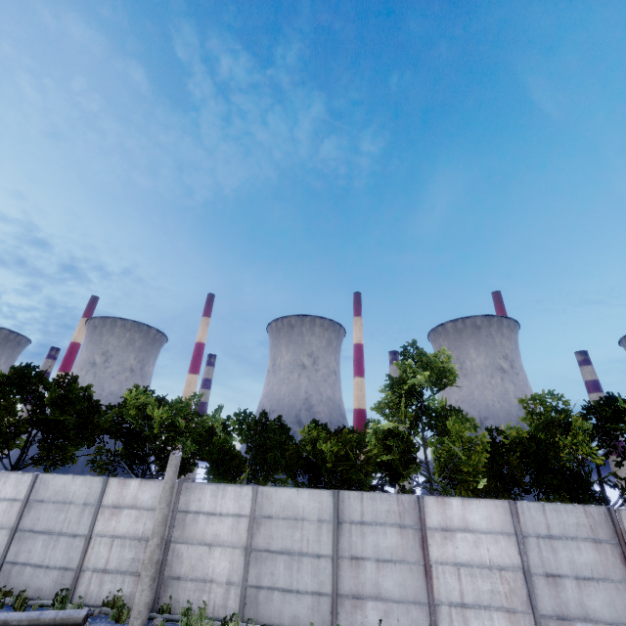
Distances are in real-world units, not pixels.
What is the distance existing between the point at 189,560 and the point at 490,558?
9753mm

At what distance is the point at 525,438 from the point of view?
587 inches

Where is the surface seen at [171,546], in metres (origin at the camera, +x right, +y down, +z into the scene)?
(-4.86, 8.03, 10.77)

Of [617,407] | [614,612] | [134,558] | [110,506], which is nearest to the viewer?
[614,612]

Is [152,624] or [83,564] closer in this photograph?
[152,624]

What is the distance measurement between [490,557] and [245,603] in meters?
7.80

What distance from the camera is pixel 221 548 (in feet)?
34.7

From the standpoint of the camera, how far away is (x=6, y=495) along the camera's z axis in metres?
12.1

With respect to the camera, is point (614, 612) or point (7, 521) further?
point (7, 521)

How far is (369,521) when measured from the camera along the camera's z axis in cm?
1059

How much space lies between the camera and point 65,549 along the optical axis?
1110cm

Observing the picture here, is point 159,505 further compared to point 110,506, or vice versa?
point 110,506

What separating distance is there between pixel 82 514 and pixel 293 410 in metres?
66.5

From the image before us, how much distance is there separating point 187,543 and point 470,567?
9.28m

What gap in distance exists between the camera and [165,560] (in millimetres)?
10570

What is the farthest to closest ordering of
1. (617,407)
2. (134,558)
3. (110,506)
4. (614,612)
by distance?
(617,407), (110,506), (134,558), (614,612)

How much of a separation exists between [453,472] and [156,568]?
11.2 m

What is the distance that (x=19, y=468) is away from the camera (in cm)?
1825

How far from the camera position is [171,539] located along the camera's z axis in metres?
10.9

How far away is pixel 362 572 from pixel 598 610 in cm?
664

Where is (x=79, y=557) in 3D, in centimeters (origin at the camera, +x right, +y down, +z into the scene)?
(-815, 853, 1094)

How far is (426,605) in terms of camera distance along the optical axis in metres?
9.40

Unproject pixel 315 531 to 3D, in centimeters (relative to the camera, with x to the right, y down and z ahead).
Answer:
(8, 734, 1052)
